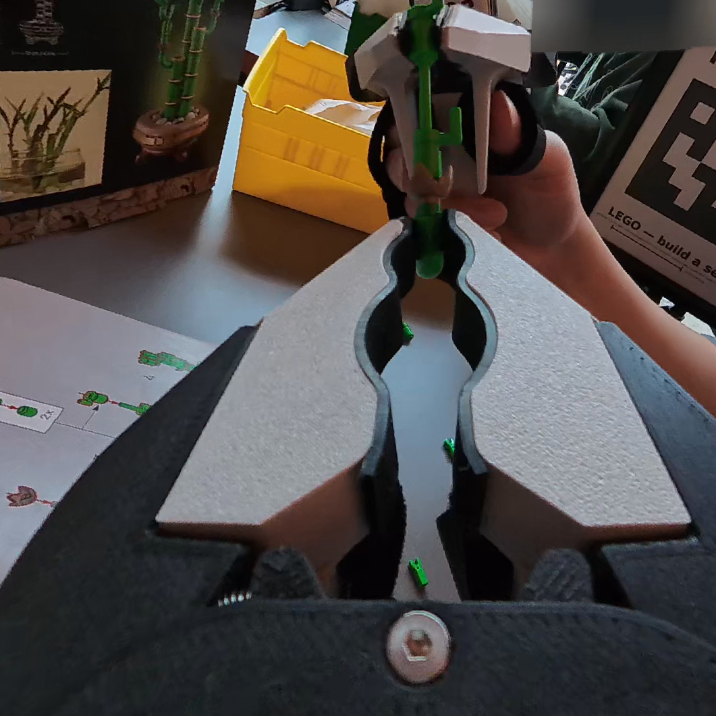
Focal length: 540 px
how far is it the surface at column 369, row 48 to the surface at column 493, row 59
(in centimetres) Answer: About 4.0 cm
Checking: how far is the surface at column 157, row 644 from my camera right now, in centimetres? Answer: About 5.9 cm
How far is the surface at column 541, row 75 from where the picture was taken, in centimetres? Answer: About 20.0 cm
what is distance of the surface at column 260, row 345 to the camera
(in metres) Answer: About 0.095 m
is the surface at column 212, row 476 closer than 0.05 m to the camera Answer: No
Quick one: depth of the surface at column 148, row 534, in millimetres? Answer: About 72 mm
